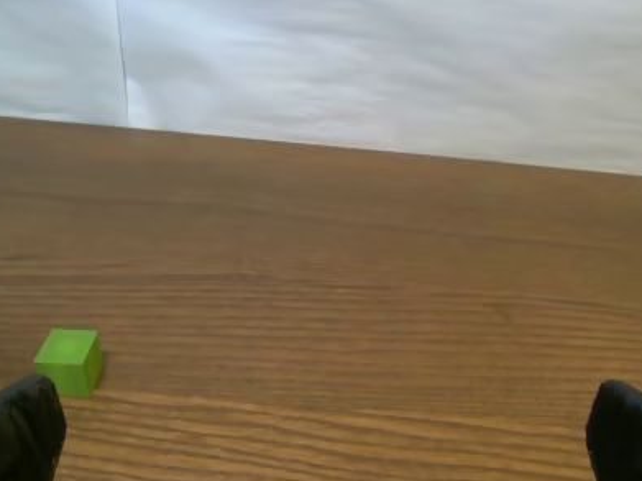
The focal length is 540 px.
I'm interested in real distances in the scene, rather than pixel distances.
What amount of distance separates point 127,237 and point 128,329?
11.4 cm

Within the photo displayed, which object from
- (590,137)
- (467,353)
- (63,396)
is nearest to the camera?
(63,396)

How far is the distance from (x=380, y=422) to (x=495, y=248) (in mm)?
236

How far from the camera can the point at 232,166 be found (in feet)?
1.87

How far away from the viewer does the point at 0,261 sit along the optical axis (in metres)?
0.40

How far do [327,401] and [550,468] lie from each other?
0.13 m

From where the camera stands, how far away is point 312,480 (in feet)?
0.89

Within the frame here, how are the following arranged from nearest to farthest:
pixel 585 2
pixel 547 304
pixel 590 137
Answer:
pixel 547 304 → pixel 585 2 → pixel 590 137

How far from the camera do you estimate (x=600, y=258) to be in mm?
485

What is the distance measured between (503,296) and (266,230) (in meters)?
0.20

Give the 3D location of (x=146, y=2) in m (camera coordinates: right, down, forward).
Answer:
(-0.181, -0.247, 0.557)

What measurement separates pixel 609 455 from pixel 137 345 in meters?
0.31

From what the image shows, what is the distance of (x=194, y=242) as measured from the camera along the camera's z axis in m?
0.45

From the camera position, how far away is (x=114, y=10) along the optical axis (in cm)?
56.4

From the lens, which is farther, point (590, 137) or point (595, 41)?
point (590, 137)

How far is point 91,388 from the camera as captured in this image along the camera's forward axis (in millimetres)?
308

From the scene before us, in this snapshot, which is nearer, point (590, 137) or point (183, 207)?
point (183, 207)

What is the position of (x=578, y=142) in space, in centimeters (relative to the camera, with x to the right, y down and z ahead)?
(30.5, -11.7, 63.4)

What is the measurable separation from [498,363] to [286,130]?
0.38 meters

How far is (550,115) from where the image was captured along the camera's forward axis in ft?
2.03

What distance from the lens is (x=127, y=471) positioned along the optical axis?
0.27 meters

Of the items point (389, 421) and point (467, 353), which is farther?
point (467, 353)

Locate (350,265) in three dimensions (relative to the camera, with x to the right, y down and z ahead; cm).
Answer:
(2.4, 2.0, 44.1)
